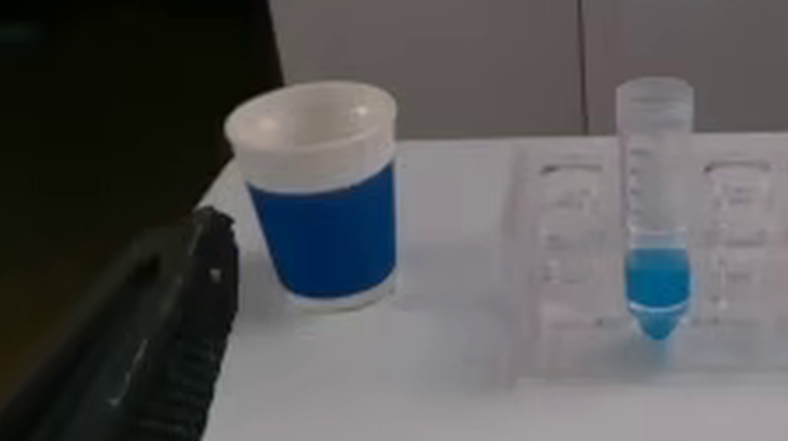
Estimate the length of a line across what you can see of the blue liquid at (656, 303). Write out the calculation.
Real span ≈ 3.8 cm
Opposite edges: (656, 250), (656, 337)
Span in pixels = 337 - 250 = 87 px
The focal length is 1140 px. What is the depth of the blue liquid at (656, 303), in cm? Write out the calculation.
Distance = focal length · real span / span in pixels = 1140 · 3.8 / 87 = 49.8 cm
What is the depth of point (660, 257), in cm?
47.4
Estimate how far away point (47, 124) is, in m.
2.653
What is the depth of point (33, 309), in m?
1.987
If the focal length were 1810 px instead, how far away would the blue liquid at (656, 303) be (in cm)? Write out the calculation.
Distance = focal length · real span / span in pixels = 1810 · 3.8 / 87 = 79.1 cm
